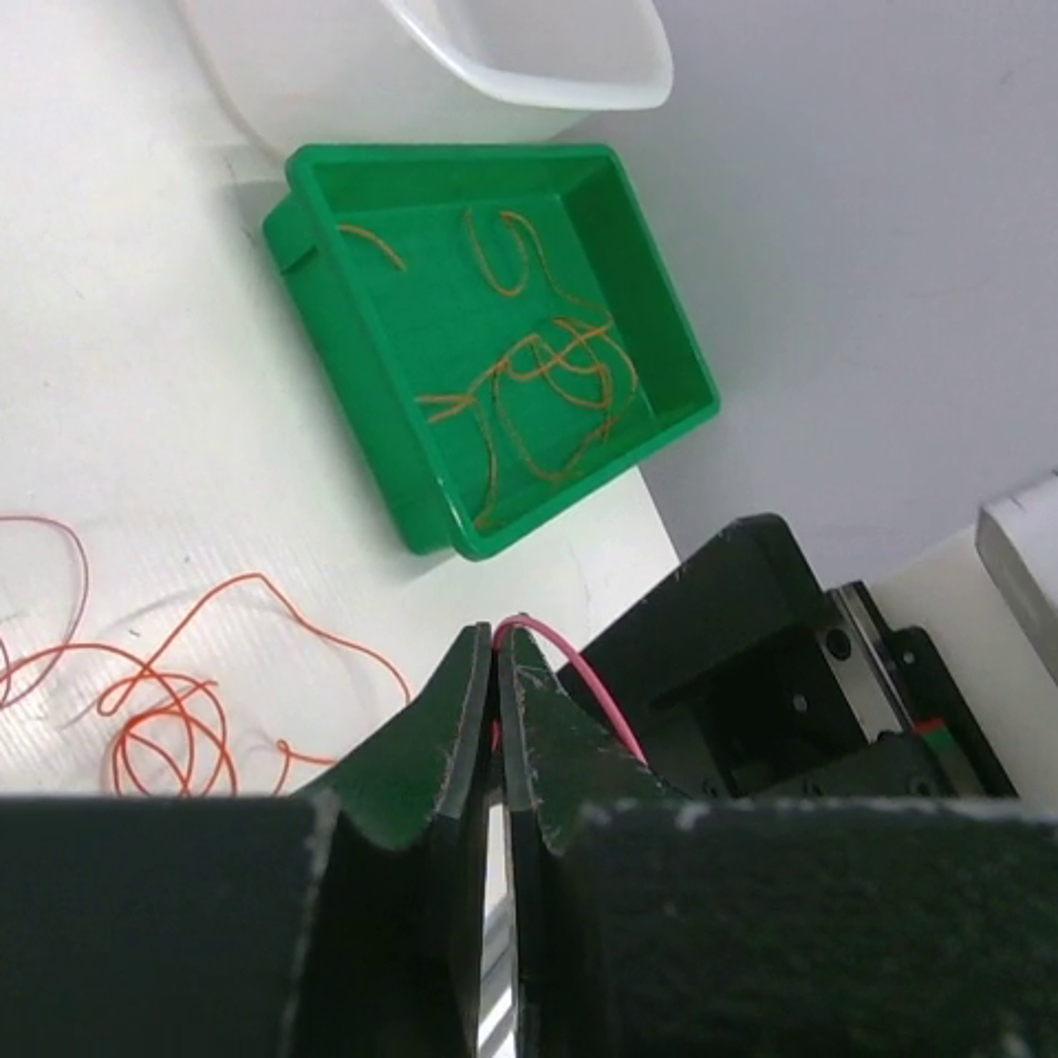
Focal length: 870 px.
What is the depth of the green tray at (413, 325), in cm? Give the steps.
Real size ≈ 24.4 cm
Opposite edges: (417, 146), (579, 497)
Apparent size = √((579 - 417)² + (497 - 146)²) = 387 px
Distance from the camera = focal length · real size / apparent size = 870 · 24.4 / 387 = 54.9 cm
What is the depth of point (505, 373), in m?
0.641
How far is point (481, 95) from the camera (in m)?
0.469
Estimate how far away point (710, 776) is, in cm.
18.8
